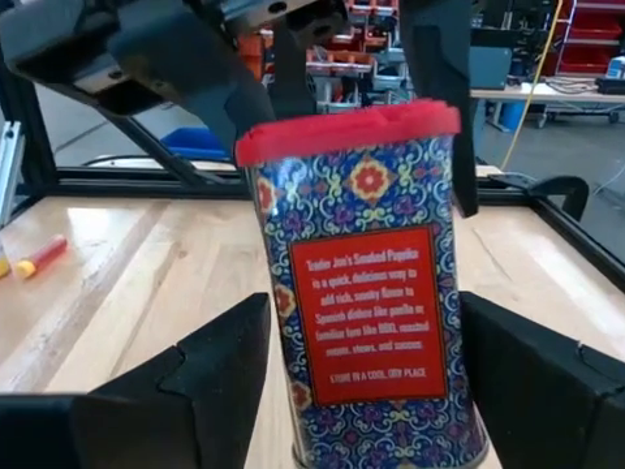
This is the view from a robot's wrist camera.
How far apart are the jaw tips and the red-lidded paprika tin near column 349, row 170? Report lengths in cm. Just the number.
4.2
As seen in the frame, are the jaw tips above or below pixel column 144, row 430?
above
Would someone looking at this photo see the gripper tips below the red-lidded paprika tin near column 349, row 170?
yes
